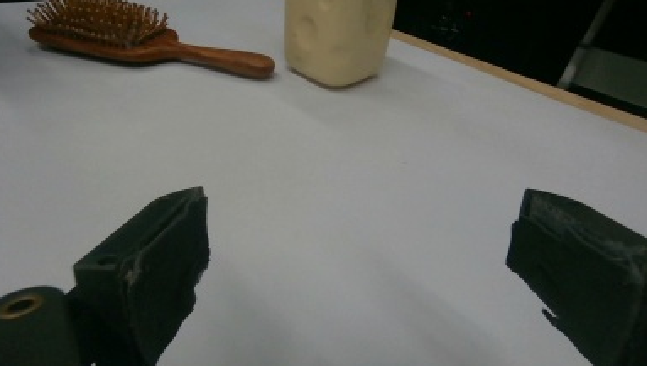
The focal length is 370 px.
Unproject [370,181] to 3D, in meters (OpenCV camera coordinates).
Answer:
(0.032, -0.001, 0.249)

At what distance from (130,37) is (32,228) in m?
0.22

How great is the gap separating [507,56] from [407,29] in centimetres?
47.6

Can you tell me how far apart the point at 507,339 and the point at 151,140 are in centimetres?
24.8

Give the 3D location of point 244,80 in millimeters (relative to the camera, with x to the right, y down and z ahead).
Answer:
(-76, -98, 351)

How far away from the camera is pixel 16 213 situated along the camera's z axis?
19.7 cm

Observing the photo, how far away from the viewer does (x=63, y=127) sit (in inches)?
10.36

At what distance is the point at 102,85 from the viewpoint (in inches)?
12.45

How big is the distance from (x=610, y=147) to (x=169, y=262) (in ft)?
1.23

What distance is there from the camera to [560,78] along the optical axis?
4.950 feet

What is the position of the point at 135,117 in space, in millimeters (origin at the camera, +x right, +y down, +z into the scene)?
(-145, -51, 282)

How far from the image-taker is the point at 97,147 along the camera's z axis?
24.8 centimetres

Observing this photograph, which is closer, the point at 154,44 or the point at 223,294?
the point at 223,294

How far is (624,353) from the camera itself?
0.200ft

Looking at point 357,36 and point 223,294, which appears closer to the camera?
point 223,294

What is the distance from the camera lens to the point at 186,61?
368 millimetres

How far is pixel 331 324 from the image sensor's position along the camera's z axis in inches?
6.48

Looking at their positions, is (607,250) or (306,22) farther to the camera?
(306,22)

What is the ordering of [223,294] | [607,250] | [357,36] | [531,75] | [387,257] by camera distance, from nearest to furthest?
[607,250] → [223,294] → [387,257] → [357,36] → [531,75]

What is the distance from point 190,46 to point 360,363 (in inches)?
12.76

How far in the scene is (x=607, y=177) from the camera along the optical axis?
0.28 m

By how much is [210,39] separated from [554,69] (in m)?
1.57

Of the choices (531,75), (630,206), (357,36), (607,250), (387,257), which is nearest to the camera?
(607,250)
